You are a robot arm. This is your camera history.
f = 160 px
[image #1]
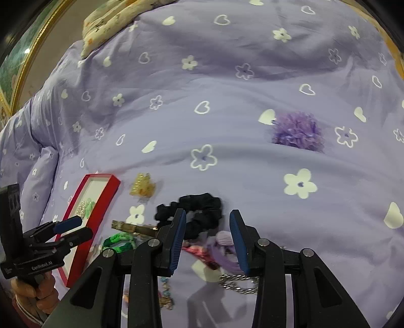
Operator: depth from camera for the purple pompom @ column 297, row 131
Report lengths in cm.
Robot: 17.6
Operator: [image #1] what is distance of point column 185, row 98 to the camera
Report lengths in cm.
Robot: 34.7
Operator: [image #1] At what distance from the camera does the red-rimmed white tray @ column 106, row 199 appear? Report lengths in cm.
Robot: 27.4
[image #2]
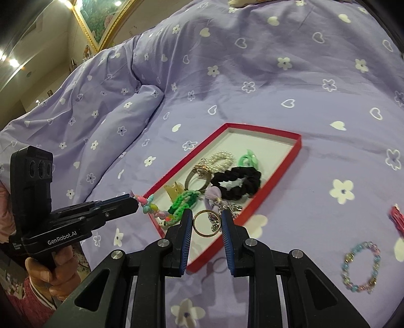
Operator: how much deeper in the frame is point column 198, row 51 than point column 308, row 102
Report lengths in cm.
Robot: 13.9
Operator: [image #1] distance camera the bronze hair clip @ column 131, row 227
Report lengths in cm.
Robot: 16.3
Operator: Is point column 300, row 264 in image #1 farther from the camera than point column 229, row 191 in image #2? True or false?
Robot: False.
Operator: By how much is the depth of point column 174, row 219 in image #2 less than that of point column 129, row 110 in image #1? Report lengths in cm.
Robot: 14.0
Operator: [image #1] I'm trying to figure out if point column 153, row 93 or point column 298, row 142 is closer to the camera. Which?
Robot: point column 298, row 142
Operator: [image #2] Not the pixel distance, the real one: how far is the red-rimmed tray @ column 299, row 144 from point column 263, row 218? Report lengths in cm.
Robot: 14.8
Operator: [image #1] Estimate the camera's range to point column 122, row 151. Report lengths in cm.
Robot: 35.3
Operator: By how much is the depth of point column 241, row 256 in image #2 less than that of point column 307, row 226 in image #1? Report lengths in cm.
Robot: 5.7
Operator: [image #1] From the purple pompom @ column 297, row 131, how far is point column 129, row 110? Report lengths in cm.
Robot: 43.6
